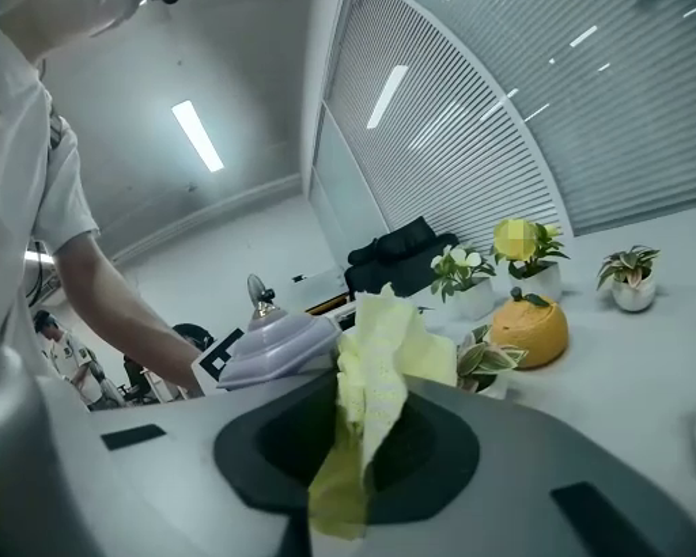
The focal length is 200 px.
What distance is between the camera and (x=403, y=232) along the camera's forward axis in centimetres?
110.1

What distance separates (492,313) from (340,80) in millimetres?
1785

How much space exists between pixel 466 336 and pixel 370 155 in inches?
57.55

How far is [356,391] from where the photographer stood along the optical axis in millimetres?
94

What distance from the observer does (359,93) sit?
3.467ft

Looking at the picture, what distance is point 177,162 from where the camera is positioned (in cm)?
204.5

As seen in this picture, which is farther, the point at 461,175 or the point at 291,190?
the point at 291,190

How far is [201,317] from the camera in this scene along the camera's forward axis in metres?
3.25

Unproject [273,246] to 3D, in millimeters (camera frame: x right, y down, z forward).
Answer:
(-1371, -583, 3628)

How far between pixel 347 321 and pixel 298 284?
0.69 m

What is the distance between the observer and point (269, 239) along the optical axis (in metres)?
3.62

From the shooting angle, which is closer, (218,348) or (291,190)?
(218,348)

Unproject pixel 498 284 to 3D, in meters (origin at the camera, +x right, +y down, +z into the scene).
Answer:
(0.375, 0.019, 0.445)

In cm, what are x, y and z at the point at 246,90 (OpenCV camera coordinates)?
(-113.0, -206.1, 160.4)

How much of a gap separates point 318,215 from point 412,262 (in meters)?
2.84

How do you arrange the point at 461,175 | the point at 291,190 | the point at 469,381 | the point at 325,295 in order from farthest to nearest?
the point at 291,190 > the point at 325,295 > the point at 461,175 > the point at 469,381

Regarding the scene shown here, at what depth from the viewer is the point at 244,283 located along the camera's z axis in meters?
3.48

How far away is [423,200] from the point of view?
1047 millimetres

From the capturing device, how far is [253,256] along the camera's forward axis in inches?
139.62

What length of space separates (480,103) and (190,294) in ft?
14.52

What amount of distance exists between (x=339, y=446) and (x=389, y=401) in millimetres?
47

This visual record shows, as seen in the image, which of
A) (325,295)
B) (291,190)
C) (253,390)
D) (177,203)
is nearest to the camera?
(253,390)

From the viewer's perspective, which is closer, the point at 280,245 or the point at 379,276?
the point at 379,276
